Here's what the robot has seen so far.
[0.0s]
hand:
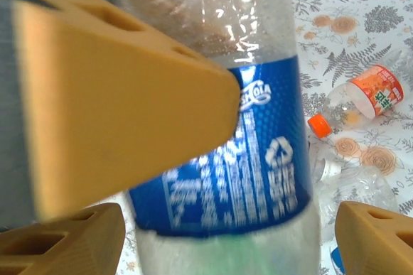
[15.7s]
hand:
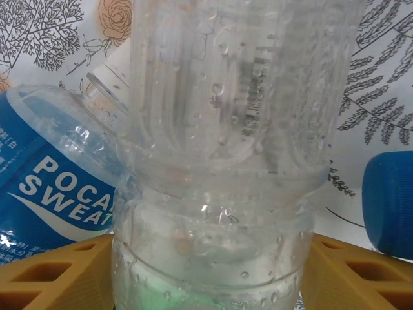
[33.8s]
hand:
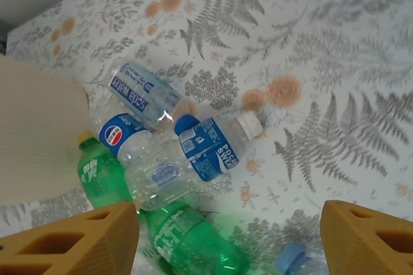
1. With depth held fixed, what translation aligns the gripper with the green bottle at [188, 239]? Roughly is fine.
You'd go 0.04m left and 0.18m down.
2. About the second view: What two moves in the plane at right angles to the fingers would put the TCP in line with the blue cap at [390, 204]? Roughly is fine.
Move 0.05m right and 0.03m up.
